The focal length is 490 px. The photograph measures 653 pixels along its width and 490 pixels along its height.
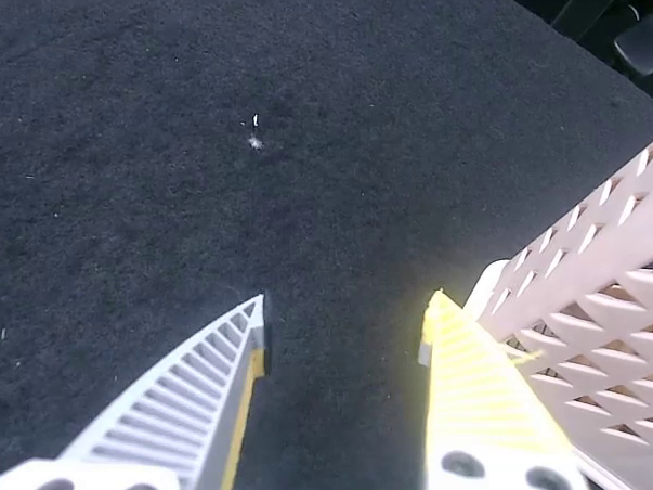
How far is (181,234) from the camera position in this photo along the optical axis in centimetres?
19.9

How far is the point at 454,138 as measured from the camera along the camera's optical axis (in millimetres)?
277

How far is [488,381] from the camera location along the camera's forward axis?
0.104 meters

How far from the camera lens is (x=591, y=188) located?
29.2 centimetres

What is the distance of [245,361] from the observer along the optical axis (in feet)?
0.369

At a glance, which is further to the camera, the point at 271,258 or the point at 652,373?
the point at 271,258

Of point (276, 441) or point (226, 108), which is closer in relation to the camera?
point (276, 441)

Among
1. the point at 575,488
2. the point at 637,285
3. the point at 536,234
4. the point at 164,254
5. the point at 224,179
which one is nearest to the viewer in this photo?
the point at 575,488

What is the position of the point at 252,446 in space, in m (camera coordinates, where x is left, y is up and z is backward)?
(0.025, -0.068, -0.168)

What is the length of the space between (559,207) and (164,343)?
0.717ft

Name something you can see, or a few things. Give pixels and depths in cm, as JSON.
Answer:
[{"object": "basket", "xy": [604, 300], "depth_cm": 13.2}]

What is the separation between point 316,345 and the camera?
7.60 inches

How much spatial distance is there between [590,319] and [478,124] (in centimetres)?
17.7

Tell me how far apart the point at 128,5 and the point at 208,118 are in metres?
0.079

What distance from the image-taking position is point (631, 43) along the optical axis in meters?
0.590

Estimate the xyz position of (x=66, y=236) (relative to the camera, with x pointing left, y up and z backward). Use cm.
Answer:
(9.7, 0.3, -18.4)

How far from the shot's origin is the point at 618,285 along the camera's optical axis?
0.130 metres

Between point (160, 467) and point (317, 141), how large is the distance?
19.1cm
